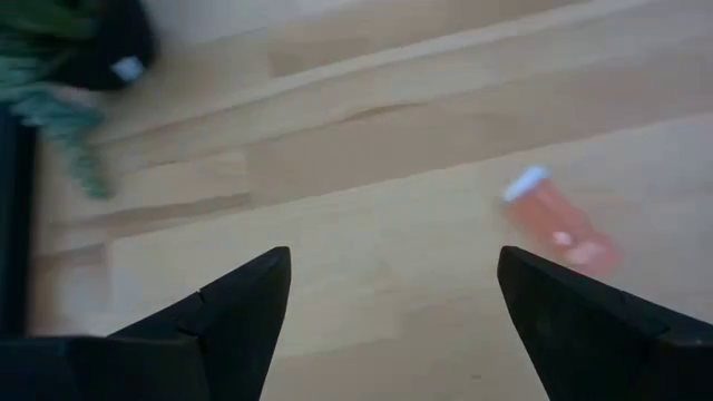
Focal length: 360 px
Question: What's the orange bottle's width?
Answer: 3.1 cm.

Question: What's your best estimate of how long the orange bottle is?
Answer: 7.0 cm.

